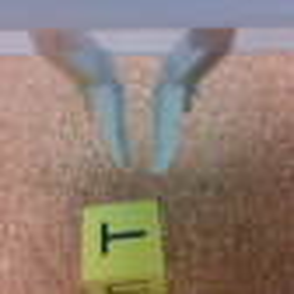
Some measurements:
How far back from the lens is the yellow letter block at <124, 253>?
15.8 cm.
